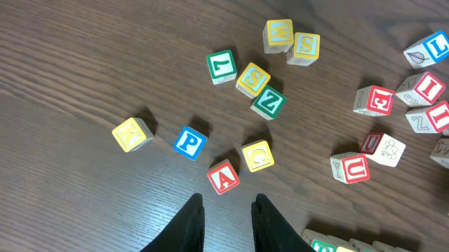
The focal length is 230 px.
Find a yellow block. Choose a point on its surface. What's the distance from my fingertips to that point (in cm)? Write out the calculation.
Where the fingertips would meet: pixel (223, 206), depth ≈ 9.5 cm
Yellow block: pixel (257, 156), depth ≈ 26.5 cm
Ahead = object depth - fingertip depth = 26.5 - 9.5 = 17.0 cm
Right of the fingertips ≈ 3.7 cm
Down from the fingertips ≈ 0.1 cm
Distance = √(ahead² + right² + down²) = √(17.0² + 3.7² + 0.1²) = 17.4 cm
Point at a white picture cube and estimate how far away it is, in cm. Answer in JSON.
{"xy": [419, 90], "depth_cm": 27.0}
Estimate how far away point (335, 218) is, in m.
0.29
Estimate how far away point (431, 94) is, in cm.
27.0
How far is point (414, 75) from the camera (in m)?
0.29
